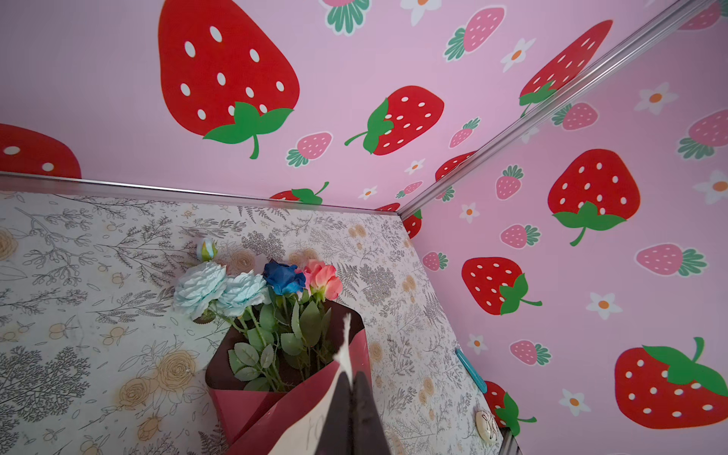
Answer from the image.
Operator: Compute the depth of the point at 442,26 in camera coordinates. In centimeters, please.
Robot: 37 cm
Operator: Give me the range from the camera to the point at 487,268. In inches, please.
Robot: 32 in
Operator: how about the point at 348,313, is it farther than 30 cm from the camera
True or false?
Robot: True
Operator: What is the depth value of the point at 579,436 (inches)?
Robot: 26 in
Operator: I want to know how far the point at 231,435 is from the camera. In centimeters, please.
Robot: 30 cm
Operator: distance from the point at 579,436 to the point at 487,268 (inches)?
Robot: 18 in
